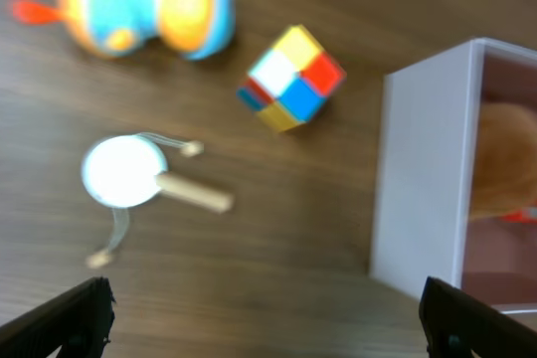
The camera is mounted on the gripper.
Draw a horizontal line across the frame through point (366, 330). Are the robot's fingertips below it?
no
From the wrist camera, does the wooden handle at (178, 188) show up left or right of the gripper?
left
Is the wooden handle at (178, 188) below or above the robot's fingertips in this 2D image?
above
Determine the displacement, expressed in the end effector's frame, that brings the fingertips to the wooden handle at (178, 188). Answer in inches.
2.6 in to the left, 1.5 in down and 5.4 in forward
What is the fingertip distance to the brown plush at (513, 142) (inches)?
9.9 in
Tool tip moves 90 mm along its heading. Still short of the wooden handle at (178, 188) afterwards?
yes
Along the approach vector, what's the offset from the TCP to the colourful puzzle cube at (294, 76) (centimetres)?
16.2 cm
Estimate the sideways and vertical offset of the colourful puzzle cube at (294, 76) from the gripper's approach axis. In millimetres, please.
19 mm to the right and 38 mm up
